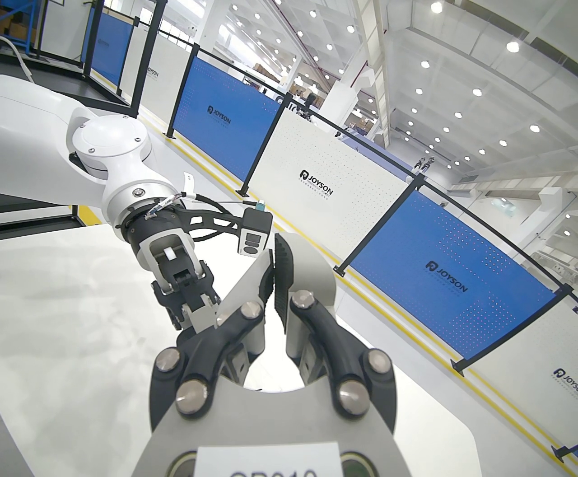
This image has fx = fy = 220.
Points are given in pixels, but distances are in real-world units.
### distance from the spot at pixel column 203, row 415 to the spot at pixel column 443, row 39? Round it.
Roughly 3.8 metres in a straight line.

### Compare the depth of the spot at pixel column 450, row 92 and the spot at pixel column 299, row 132. Which is farther?
The spot at pixel column 450, row 92 is more distant.

### What's the distance to the spot at pixel column 274, row 342 from the camera position? Round it.
It's roughly 0.4 metres from the lens.

### Estimate, in the real 3D scene, the distance from the spot at pixel column 299, row 132 to the spot at pixel column 450, row 92. Round it.
About 3.4 metres.

### Give me the depth of the spot at pixel column 319, row 221. Round it.
About 1.4 metres from the camera.

### Estimate the camera's range to the spot at pixel column 475, row 137. Round it.
Estimated at 3.8 metres.

### When you look at this picture and think about how far things are from the camera, which would you say is nearer, the spot at pixel column 443, row 39 or the spot at pixel column 203, row 415?
Going with the spot at pixel column 203, row 415.

